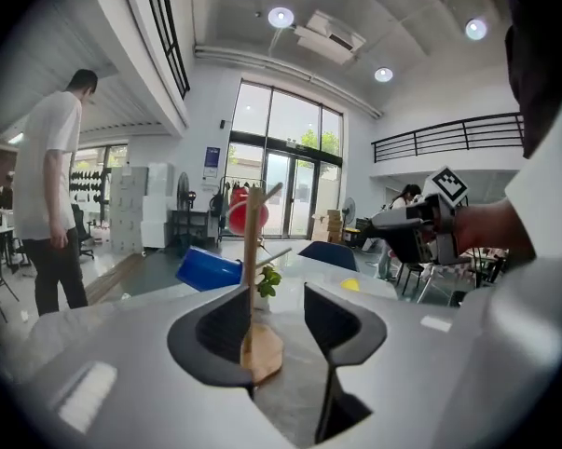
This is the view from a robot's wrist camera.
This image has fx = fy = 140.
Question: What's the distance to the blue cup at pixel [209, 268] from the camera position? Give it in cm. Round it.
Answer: It's roughly 17cm from the lens.

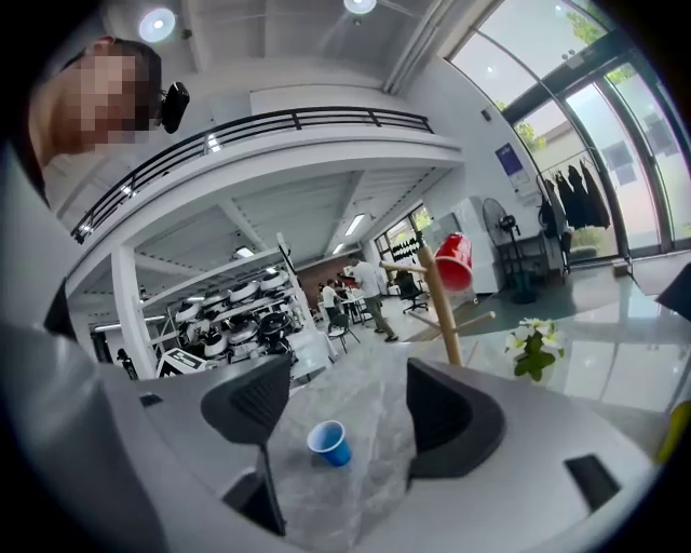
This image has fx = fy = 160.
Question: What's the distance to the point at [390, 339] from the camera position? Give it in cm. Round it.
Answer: It's roughly 286cm from the lens.

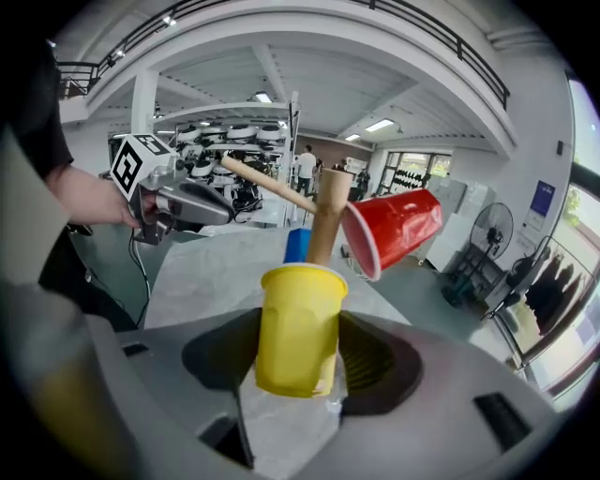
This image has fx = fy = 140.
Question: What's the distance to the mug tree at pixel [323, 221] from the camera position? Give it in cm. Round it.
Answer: It's roughly 10cm from the lens.

